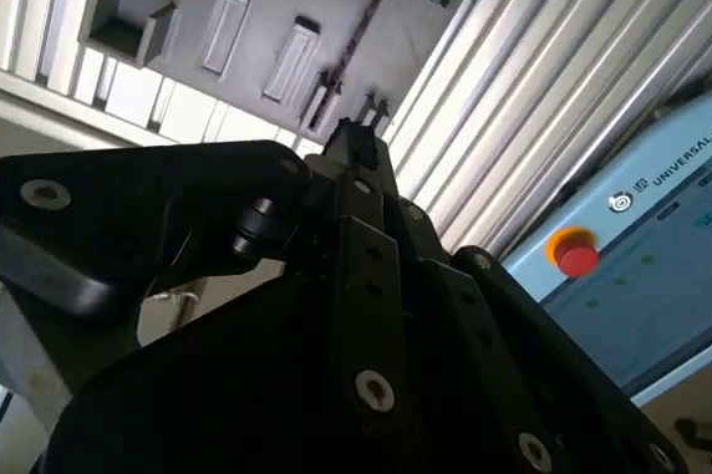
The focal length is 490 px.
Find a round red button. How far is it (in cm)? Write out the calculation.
Position in the image: (575, 255)
Edges: (566, 237), (585, 273)
Size in pixels = sqrt((585 - 566)**2 + (273 - 237)**2) = 41 px
Actual size ~ 3.0 cm
Distance = focal length * actual size / size in pixels = 490 * 3.0 / 41 = 35.9 cm
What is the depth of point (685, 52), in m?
0.332
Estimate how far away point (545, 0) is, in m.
0.314
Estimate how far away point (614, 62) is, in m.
0.334
